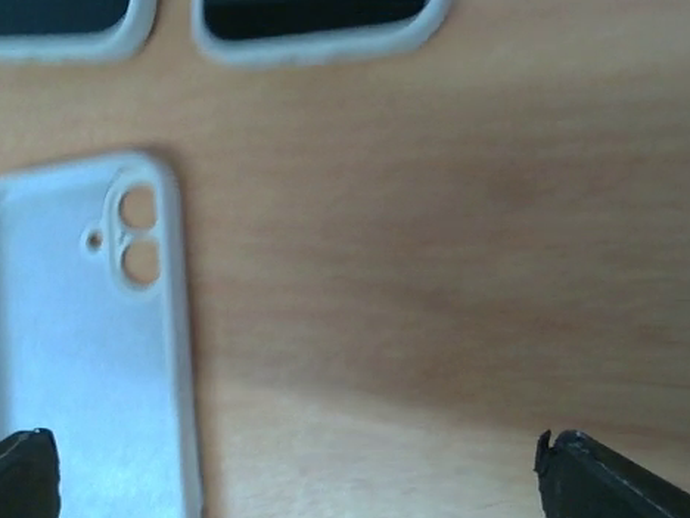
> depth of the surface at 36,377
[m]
It's about 0.189 m away.
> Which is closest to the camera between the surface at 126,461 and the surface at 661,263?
The surface at 661,263 is nearer.
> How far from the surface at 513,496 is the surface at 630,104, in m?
~0.105 m
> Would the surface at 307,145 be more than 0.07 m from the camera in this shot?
Yes
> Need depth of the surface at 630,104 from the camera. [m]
Maybe 0.153 m.
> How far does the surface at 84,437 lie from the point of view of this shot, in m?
It's 0.184 m away.
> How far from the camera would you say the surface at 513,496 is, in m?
0.153 m from the camera.
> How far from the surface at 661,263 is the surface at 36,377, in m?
Approximately 0.192 m.
